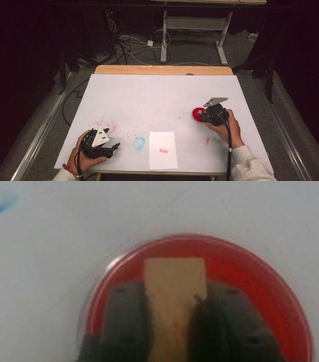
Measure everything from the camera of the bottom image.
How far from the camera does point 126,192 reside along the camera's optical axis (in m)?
0.17

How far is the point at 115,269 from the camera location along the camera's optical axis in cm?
13.5

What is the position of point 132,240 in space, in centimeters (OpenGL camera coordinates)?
(-1.1, 1.2, -16.0)

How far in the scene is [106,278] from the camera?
0.13m

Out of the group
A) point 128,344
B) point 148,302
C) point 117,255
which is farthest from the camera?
point 117,255

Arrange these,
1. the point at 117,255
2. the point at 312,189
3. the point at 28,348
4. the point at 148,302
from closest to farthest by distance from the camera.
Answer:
1. the point at 148,302
2. the point at 28,348
3. the point at 117,255
4. the point at 312,189

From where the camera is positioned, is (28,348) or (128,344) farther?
(28,348)

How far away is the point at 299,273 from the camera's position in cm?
16.6

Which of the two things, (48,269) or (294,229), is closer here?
(48,269)

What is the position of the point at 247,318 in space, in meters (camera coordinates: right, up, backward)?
(0.019, -0.010, -0.086)

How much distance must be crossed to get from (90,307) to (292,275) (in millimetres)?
86

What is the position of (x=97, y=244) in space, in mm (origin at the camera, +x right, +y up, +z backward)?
(-25, 11, -157)

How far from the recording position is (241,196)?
0.18 meters

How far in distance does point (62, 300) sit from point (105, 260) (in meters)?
0.02

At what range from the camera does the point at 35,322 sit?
0.14m

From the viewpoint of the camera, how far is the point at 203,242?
5.72 inches

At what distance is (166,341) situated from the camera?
0.10 meters

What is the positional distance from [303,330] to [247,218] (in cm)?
5.8

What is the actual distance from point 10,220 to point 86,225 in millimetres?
30

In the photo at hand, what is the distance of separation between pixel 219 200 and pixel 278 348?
110 millimetres

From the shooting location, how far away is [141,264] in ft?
0.45

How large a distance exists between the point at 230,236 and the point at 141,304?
84 millimetres

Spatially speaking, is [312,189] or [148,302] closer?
[148,302]
